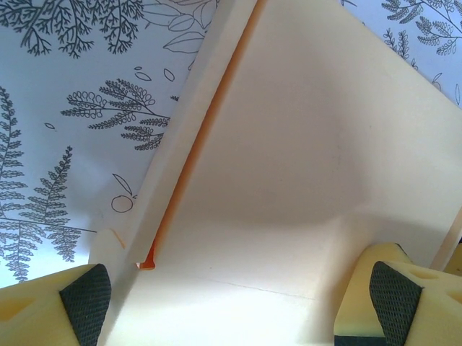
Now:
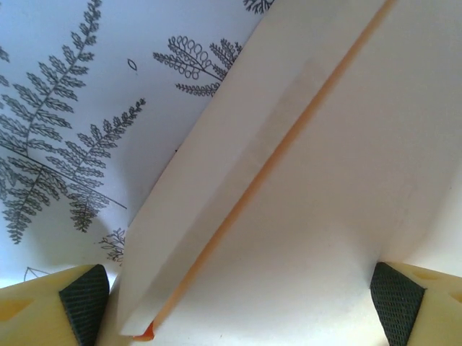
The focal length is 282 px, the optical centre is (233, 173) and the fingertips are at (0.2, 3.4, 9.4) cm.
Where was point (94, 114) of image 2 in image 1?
[39, 171]
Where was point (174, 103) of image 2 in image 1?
[93, 140]
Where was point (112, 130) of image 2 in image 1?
[57, 177]
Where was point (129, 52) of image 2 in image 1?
[43, 118]
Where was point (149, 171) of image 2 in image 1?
[100, 197]
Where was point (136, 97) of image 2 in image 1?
[63, 147]
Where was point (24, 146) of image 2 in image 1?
[1, 211]
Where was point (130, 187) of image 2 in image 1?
[92, 214]
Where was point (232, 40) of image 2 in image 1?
[114, 79]
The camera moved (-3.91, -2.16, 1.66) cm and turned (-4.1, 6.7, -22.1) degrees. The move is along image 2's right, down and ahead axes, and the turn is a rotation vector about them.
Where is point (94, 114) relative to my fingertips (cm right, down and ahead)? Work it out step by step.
In image 1: (39, 171)
Lens distortion: small
With the camera's turn undone = (39, 171) rotated by (4.1, -6.7, 22.1) degrees = (5, 63)
Parallax in x = 5 - 94 = -89 px
Pixels from centre = 5 - 233 = -228 px
Depth = (focal length · move right - pixels from centre · move ahead) / parallax = (282 · (-3.91) - (-228) · 1.66) / (-89) = (-1102.62 - (-378.48)) / (-89) = -724.14 / (-89) = 8.1 cm
Right of the camera = (x - centre x) · depth / focal length = (94 - 233) · 8.1 / 282 = -4.0 cm
Down from the camera = (y - centre y) · depth / focal length = (114 - 173) · 8.1 / 282 = -1.7 cm
Offset = (right, down, depth) - fingertips = (-4.0, -1.7, 8.1) - (0.2, 3.4, 9.4) = (-4.2, -5.1, -1.3) cm
Would the fingertips close on that exact spot? no
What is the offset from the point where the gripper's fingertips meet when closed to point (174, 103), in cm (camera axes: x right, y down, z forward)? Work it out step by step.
In image 1: (93, 140)
Lens distortion: small
With the camera's turn undone = (93, 140) rotated by (4.1, -6.7, 22.1) degrees = (76, 56)
Parallax in x = 76 - 174 = -98 px
Pixels from centre = 76 - 233 = -157 px
Depth = (focal length · move right - pixels from centre · move ahead) / parallax = (282 · (-3.91) - (-157) · 1.66) / (-98) = (-1102.62 - (-260.62)) / (-98) = -842 / (-98) = 8.6 cm
Right of the camera = (x - centre x) · depth / focal length = (174 - 233) · 8.6 / 282 = -1.8 cm
Down from the camera = (y - centre y) · depth / focal length = (103 - 173) · 8.6 / 282 = -2.1 cm
Offset = (right, down, depth) - fingertips = (-1.8, -2.1, 8.6) - (0.2, 3.4, 9.4) = (-2.0, -5.5, -0.8) cm
Would the fingertips close on that exact spot? no
